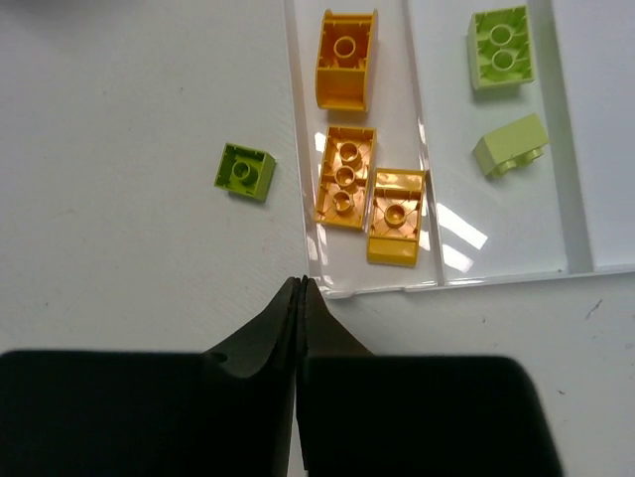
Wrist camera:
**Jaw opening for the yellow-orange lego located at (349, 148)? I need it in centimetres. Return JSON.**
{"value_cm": 3.1}

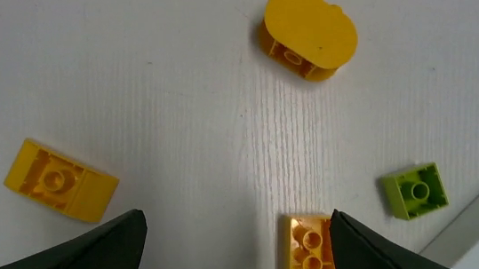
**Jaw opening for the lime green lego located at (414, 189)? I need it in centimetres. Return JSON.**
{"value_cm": 3.6}

